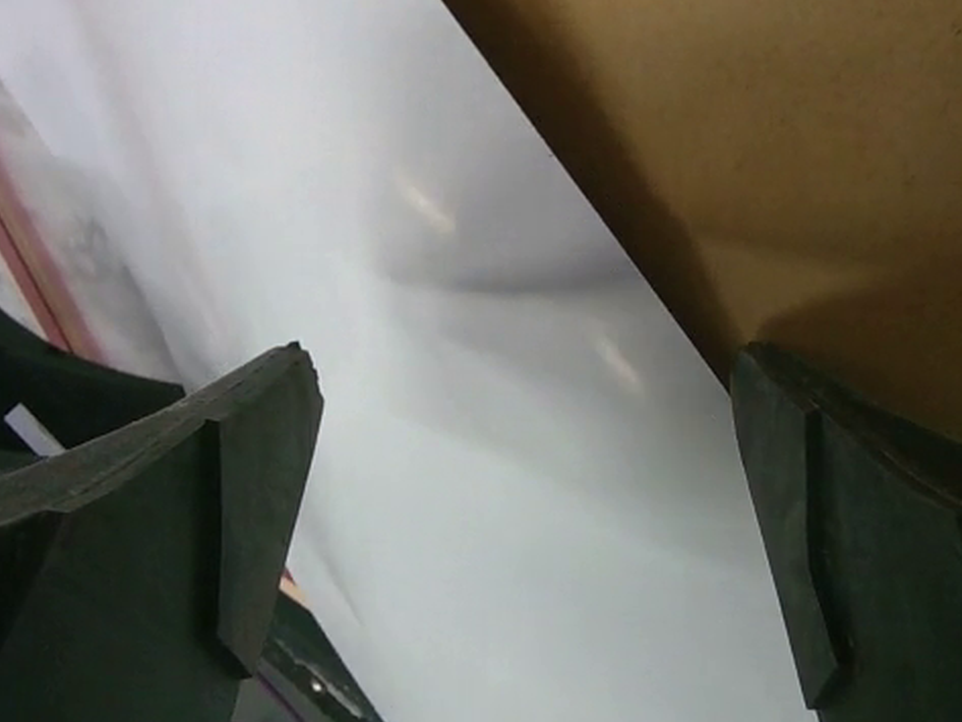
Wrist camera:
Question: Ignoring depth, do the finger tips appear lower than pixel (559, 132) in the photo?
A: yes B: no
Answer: A

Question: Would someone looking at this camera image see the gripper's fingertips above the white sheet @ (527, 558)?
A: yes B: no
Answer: A

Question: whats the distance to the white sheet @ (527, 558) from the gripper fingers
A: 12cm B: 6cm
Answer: A

